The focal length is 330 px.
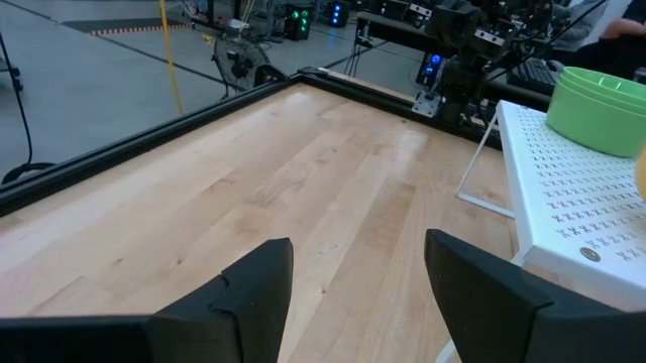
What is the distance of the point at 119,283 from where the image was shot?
0.281 meters

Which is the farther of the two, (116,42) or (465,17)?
(116,42)

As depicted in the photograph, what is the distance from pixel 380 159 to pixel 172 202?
334 millimetres

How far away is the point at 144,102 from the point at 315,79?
2.104m

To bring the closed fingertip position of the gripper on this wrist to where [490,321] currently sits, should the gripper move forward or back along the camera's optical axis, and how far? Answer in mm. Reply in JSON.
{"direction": "back", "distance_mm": 40}

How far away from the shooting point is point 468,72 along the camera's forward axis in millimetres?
665

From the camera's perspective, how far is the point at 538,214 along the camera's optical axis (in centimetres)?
20.1

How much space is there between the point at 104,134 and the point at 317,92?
178.5 cm

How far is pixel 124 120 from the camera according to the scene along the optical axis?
7.063 feet

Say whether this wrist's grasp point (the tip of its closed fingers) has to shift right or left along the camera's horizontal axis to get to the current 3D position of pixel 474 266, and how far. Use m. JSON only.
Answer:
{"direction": "right", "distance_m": 0.025}

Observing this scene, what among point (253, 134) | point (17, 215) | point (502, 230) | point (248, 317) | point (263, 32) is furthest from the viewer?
point (263, 32)

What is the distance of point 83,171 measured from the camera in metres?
0.377

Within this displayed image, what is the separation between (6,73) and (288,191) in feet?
9.949

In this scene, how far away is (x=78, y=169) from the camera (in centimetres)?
37.3

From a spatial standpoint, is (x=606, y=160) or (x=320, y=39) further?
(x=320, y=39)

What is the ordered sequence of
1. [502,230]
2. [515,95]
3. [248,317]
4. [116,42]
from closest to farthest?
[248,317] < [502,230] < [515,95] < [116,42]

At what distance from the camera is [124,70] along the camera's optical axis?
9.258 ft

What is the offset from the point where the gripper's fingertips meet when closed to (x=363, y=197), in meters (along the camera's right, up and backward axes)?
(0.043, 0.003, -0.354)

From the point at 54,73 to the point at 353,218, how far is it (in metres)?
3.136

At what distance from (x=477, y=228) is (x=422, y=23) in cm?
34.6

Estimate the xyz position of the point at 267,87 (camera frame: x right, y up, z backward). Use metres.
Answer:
(-0.125, 0.212, -0.704)

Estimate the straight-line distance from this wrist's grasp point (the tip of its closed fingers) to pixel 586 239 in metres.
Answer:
0.164

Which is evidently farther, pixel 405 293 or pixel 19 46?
pixel 19 46

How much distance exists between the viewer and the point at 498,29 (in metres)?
0.499

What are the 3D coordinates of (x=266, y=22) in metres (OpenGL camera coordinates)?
(-0.857, 2.366, -4.714)

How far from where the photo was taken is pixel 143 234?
32.9 cm

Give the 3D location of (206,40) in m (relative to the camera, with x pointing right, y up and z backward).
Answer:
(-1.496, 1.812, -4.059)
